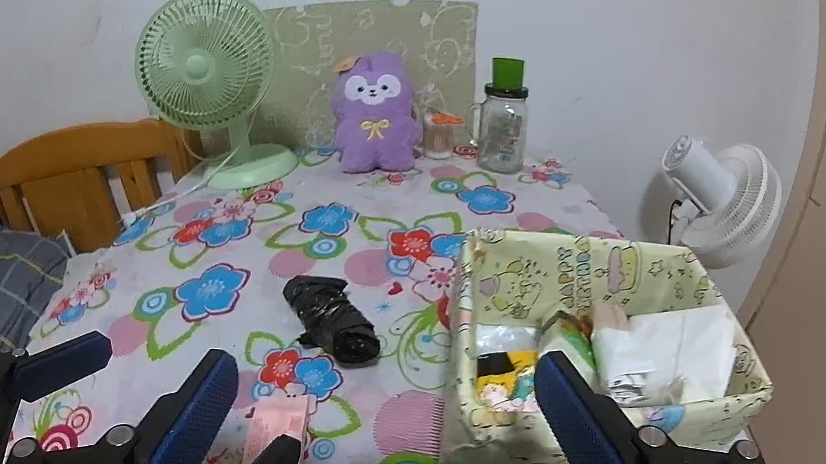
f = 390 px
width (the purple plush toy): 0.124 m.
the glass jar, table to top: 0.132 m.
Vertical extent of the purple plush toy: 0.163 m.
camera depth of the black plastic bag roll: 0.292 m.
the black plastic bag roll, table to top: 0.038 m.
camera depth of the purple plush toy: 0.585 m.
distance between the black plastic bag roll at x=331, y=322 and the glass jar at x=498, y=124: 0.430 m.
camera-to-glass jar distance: 0.565 m.
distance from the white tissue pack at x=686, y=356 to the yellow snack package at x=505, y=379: 0.119 m.
